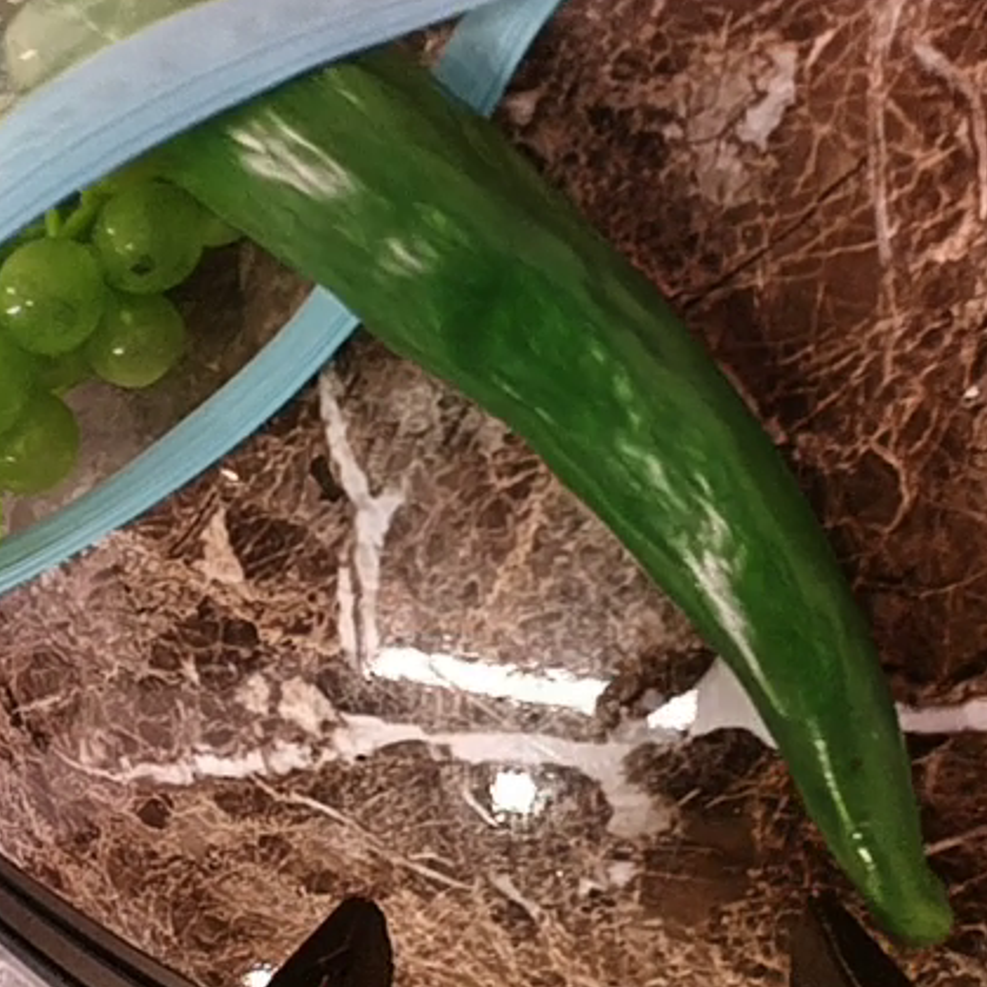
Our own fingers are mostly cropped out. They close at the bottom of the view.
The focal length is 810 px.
I'm teleoperating. How do I nudge the gripper in its own frame to get to the slim green pepper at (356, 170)? In mm, please. No need to be exact.
=> 24 mm left / 88 mm up / 19 mm forward
